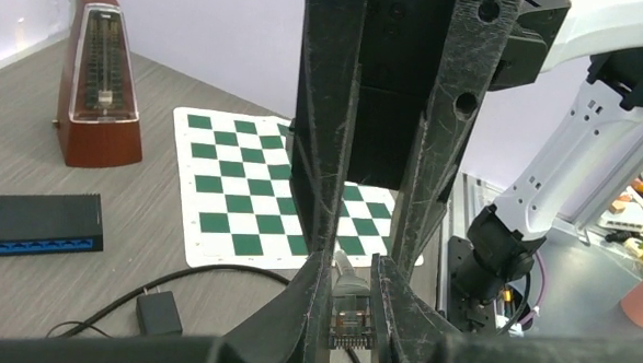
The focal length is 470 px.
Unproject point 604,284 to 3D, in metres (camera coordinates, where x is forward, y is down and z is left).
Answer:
(0.789, 0.182, -0.499)

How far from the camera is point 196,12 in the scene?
0.855 m

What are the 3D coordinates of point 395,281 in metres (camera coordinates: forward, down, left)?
(0.112, 0.024, -0.018)

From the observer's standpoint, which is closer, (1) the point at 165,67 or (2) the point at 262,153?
(2) the point at 262,153

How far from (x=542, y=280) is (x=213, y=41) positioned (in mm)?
704

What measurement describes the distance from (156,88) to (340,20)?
726mm

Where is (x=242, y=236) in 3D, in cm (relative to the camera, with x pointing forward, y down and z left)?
(62.4, 7.3, 10.2)

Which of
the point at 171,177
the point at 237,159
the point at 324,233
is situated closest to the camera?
the point at 324,233

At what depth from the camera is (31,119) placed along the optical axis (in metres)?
0.673

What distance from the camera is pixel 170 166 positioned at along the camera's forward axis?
68.4 centimetres

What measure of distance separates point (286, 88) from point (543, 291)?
1.863 ft

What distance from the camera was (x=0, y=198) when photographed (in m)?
0.525

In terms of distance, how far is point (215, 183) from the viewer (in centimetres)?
68.7

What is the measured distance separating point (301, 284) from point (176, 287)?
0.462 metres

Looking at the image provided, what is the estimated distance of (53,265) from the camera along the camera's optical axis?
512 mm

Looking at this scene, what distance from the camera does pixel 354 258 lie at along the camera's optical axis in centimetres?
65.3

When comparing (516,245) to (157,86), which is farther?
(157,86)

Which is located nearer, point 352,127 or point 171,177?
point 352,127

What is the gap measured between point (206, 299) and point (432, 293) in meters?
0.307

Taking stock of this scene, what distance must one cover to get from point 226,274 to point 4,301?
8.49 inches

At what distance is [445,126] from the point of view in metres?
0.169

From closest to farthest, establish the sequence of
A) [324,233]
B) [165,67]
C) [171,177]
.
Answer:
1. [324,233]
2. [171,177]
3. [165,67]

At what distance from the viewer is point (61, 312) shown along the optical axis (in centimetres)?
47.6
